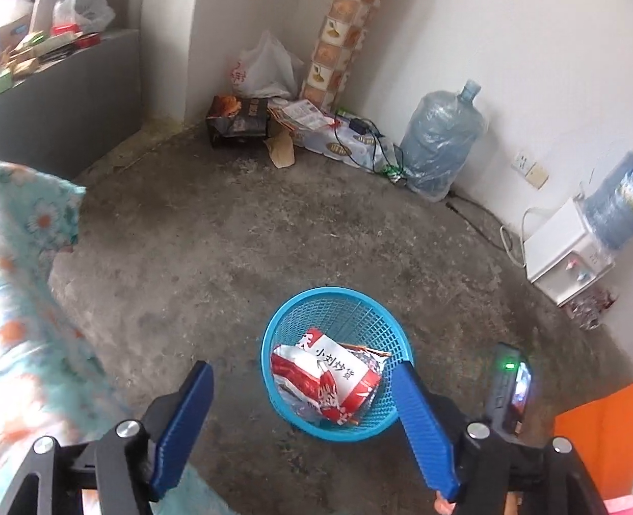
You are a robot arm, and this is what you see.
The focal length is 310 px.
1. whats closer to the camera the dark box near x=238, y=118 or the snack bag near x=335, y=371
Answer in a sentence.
Between the dark box near x=238, y=118 and the snack bag near x=335, y=371, the one more in the foreground is the snack bag.
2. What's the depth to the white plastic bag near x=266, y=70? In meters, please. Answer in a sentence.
The camera is separated from the white plastic bag near x=266, y=70 by 1.040 m.
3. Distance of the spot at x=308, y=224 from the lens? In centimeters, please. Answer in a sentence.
In this image, the depth of the spot at x=308, y=224 is roughly 89.8 cm.
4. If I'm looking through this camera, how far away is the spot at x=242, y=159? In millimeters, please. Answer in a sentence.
The spot at x=242, y=159 lies at roughly 986 mm from the camera.
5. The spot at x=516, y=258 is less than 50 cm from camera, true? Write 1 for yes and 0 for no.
0
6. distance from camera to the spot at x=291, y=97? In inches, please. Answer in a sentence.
The spot at x=291, y=97 appears at a camera distance of 44.4 in.
